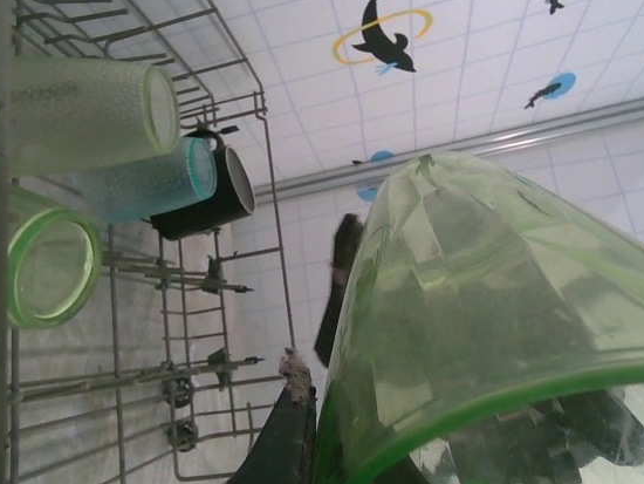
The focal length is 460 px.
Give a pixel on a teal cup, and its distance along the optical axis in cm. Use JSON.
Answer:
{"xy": [145, 179], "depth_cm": 37.6}

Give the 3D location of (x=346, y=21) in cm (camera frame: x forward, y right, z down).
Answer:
(53.9, 2.9, -26.2)

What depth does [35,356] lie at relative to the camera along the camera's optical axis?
356 mm

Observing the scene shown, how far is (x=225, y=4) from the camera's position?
0.487 metres

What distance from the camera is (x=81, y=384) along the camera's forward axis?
39.5 cm

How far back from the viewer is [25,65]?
0.273 meters

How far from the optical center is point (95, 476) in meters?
0.395

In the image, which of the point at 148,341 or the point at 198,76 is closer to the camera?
the point at 148,341

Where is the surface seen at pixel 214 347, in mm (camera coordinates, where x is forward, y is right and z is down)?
(687, -160, 157)

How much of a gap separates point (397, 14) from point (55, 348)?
504 mm

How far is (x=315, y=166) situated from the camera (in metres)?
0.885

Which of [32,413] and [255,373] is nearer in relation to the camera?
[32,413]

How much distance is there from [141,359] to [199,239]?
24.6cm

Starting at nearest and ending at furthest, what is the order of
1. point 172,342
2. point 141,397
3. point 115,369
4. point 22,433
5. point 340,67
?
point 22,433 < point 115,369 < point 141,397 < point 172,342 < point 340,67

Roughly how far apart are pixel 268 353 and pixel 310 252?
20.8 centimetres

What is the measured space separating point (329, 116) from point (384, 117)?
0.096 m

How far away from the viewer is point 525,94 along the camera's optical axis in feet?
2.468

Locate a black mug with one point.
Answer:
(210, 197)

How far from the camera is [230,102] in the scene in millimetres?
645
